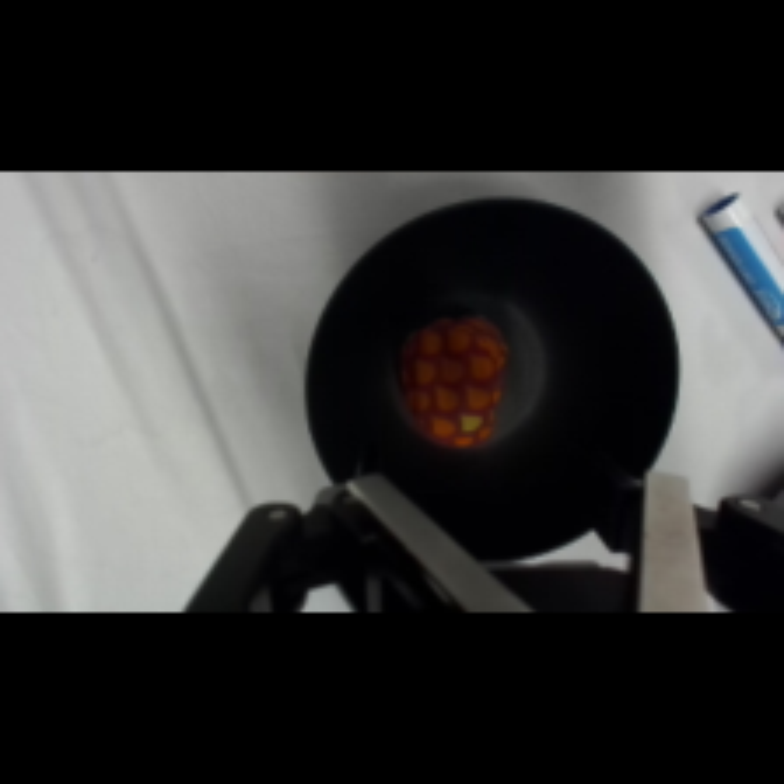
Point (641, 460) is six centimetres above the table.
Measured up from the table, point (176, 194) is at zero centimetres.
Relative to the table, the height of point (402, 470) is two centimetres.
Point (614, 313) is four centimetres above the table.
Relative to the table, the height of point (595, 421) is three centimetres.
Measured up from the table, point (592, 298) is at three centimetres.
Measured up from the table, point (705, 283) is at zero centimetres.
